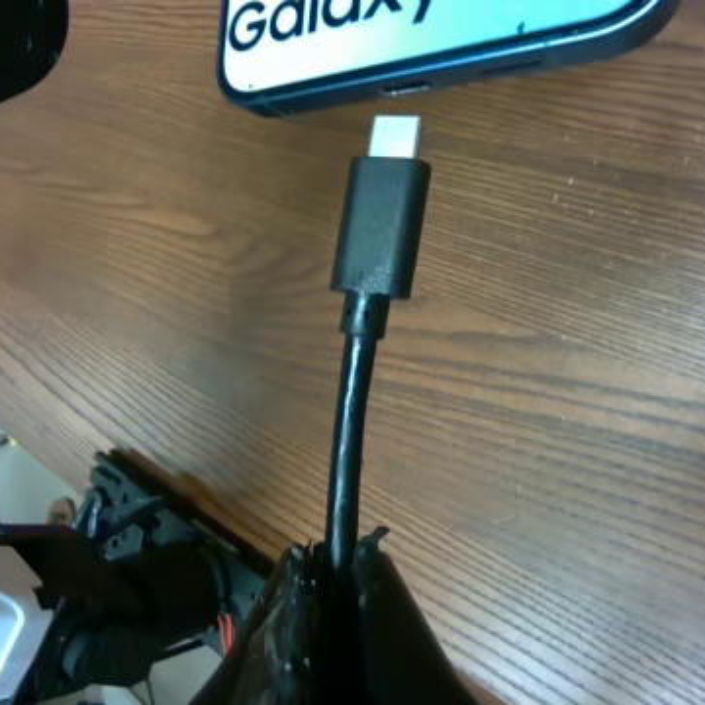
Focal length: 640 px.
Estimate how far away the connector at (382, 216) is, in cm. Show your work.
Actual span ≈ 3.3 cm
Endpoints: (362, 334), (400, 116)
Apparent span = sqrt((400 - 362)^2 + (334 - 116)^2) = 221 px
Distance = focal length * actual span / apparent span = 640 * 3.3 / 221 = 9.6 cm
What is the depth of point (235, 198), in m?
0.462
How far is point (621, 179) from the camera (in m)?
0.313
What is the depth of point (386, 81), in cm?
9.7
